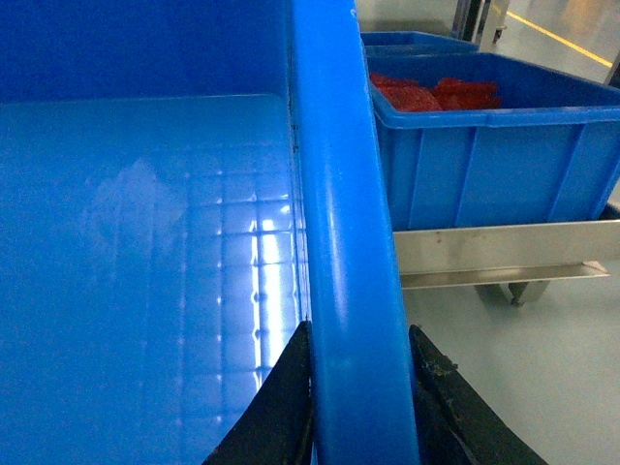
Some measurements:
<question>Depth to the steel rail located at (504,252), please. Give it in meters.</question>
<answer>Somewhere near 0.579 m.</answer>
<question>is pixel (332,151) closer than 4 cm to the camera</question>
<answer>Nope.</answer>
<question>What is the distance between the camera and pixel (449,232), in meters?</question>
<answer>Approximately 0.547 m.</answer>
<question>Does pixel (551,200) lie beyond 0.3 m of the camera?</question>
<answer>Yep.</answer>
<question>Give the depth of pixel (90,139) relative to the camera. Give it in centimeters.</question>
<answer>It's roughly 26.4 cm from the lens.</answer>
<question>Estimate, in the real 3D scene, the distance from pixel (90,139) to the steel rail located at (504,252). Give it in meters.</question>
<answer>Straight line: 0.544 m.</answer>
